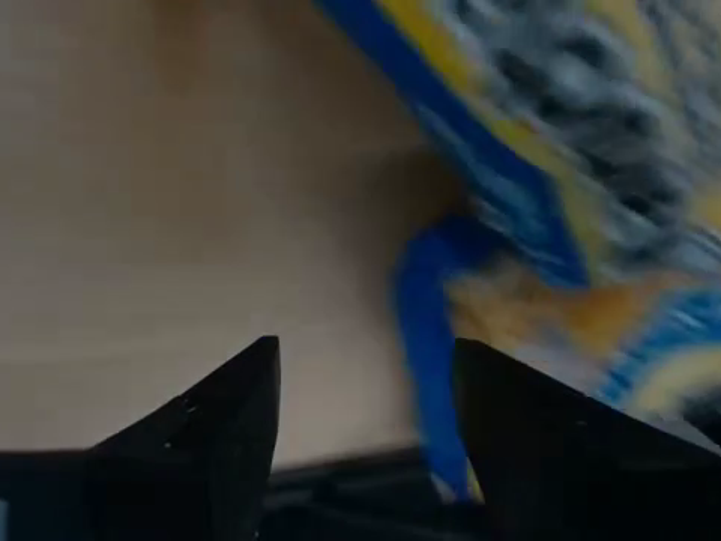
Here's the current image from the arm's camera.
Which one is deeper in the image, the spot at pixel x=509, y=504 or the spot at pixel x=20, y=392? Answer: The spot at pixel x=20, y=392
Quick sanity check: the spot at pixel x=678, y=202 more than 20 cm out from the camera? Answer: No
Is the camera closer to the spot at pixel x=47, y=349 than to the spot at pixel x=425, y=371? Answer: Yes
